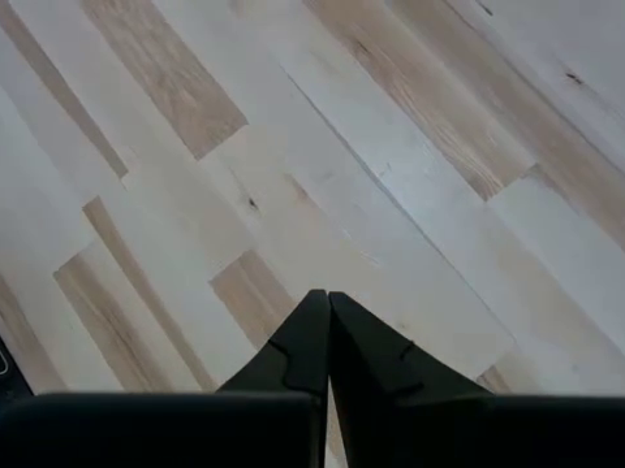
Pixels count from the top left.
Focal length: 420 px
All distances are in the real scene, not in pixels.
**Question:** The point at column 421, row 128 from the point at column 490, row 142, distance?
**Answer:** 46 millimetres

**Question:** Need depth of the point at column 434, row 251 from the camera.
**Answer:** 279 millimetres

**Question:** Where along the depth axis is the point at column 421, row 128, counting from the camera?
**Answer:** 294 millimetres

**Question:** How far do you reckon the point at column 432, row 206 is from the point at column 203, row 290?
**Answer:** 163 millimetres

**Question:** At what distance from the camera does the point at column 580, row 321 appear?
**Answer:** 267 millimetres

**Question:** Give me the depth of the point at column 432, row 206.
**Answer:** 284 millimetres

